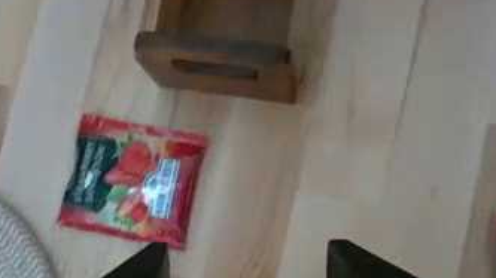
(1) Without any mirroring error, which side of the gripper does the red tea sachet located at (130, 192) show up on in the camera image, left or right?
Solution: left
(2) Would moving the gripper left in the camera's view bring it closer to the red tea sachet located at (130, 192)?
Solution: yes
